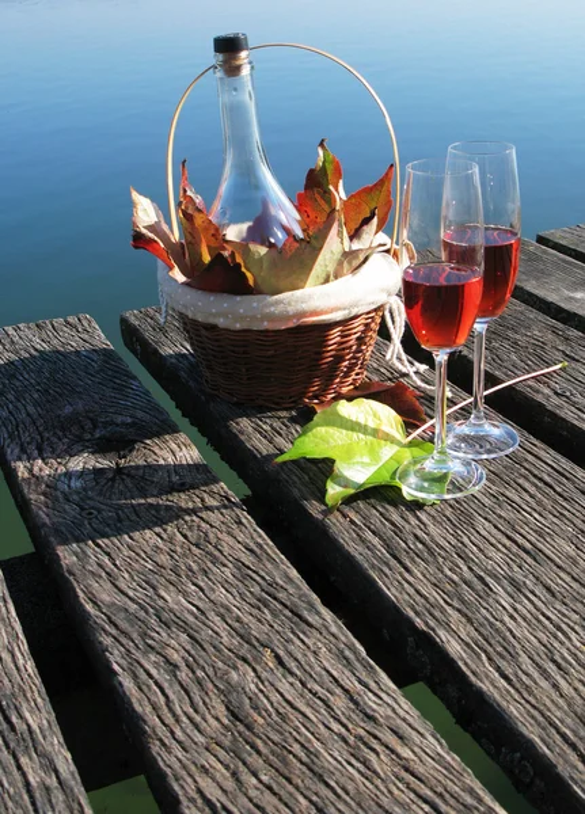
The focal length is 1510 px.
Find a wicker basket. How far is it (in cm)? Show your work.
Position in the image: (292, 346)
Edge pixels: (281, 406), (292, 45)
Size in the image = √((292 − 281)² + (406 − 45)²) = 361 px
True size ≈ 25.9 cm
Depth = focal length × true size / size in the image = 1510 × 25.9 / 361 = 108.3 cm
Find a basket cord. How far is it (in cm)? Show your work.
Position in the image: (397, 343)
Edge pixels: (387, 301), (421, 388)
Size in the image = √((421 − 387)² + (388 − 301)²) = 93 px
True size ≈ 7.1 cm
Depth = focal length × true size / size in the image = 1510 × 7.1 / 93 = 115.3 cm
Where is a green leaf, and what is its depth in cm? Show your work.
Position in the image: (357, 447)
Edge pixels: (277, 459), (430, 444)
Size in the image = √((430 − 277)² + (459 − 444)²) = 154 px
True size ≈ 10.2 cm
Depth = focal length × true size / size in the image = 1510 × 10.2 / 154 = 100.0 cm
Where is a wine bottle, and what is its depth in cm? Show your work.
Position in the image: (247, 156)
Edge pixels: (225, 34), (261, 243)
Size in the image = √((261 − 225)² + (243 − 34)²) = 212 px
True size ≈ 15.4 cm
Depth = focal length × true size / size in the image = 1510 × 15.4 / 212 = 109.7 cm
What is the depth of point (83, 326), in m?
1.303
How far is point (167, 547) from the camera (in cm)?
94.1
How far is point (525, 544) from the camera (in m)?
0.927
